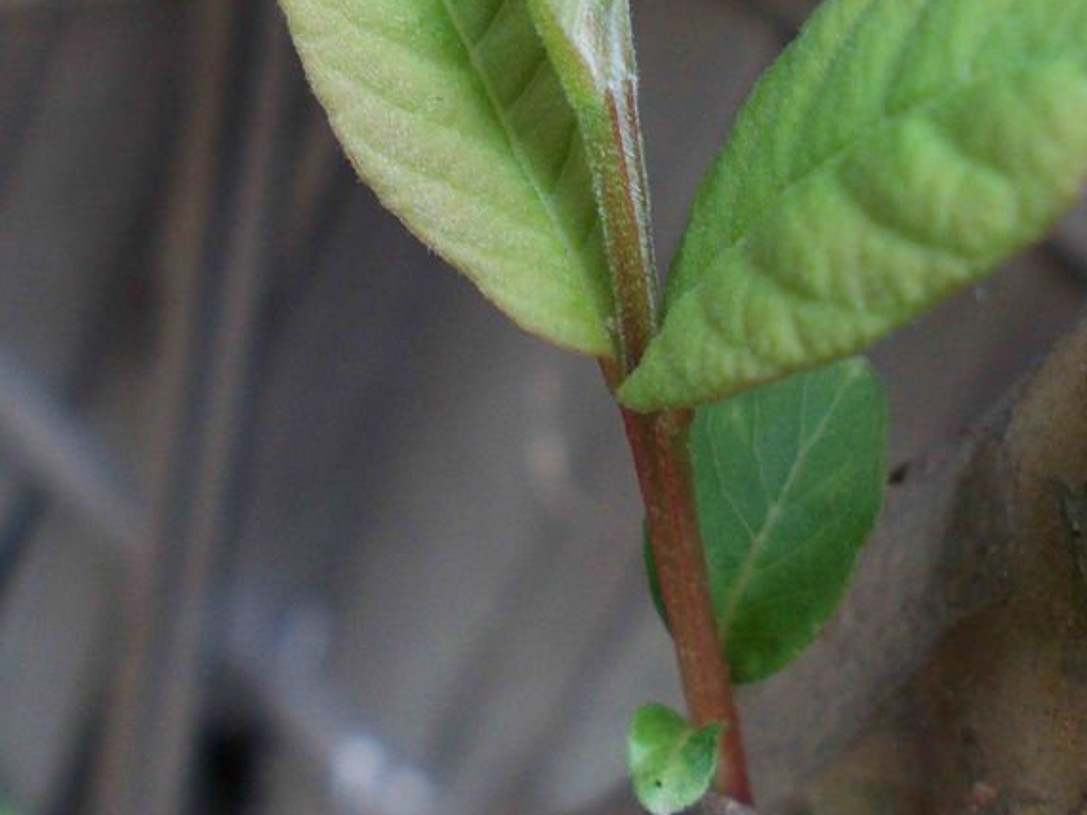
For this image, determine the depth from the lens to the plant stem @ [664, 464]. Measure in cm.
Approximately 11.3 cm
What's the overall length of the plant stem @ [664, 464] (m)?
Approximately 0.033 m
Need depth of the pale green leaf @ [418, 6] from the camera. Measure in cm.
Approximately 10.9 cm
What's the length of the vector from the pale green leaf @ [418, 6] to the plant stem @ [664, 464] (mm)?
Approximately 23 mm
